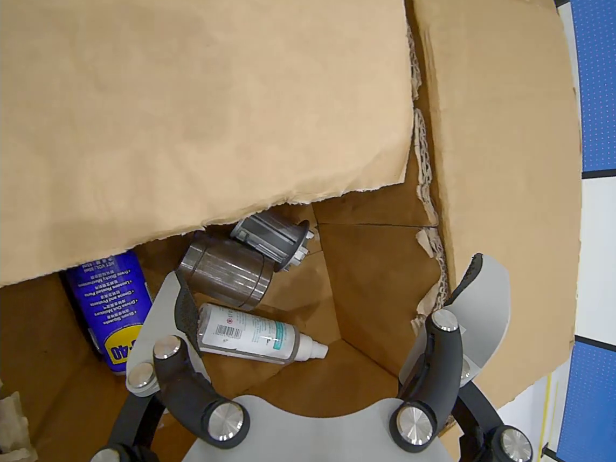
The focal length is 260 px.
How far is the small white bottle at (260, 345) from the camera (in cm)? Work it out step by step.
Actual size ≈ 3.8 cm
Endpoints: (258, 360), (265, 318)
Apparent size = √((265 − 258)² + (360 − 318)²) = 43 px
Distance = focal length × actual size / apparent size = 260 × 3.8 / 43 = 23.0 cm
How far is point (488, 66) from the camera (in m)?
0.139
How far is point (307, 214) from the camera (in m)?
0.281
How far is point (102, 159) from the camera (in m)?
0.086
